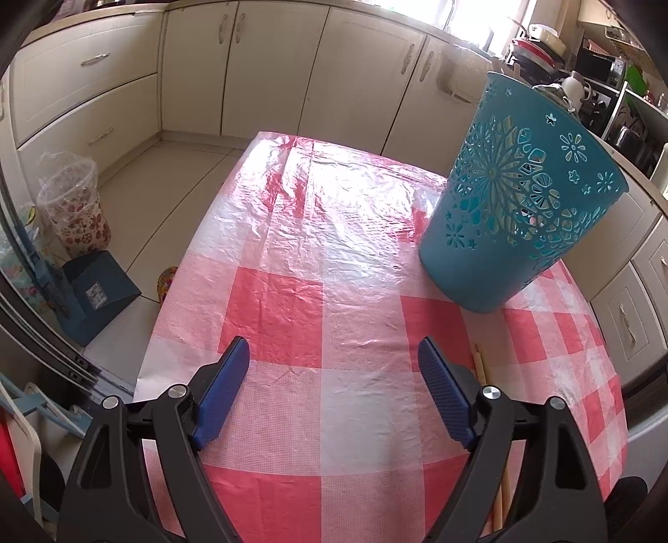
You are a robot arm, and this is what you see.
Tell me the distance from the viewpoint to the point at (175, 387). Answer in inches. 2.7
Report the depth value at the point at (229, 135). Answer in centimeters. 101.2
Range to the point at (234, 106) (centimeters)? 89.9
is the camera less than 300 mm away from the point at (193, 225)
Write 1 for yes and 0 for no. 0
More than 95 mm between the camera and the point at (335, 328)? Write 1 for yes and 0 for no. 1
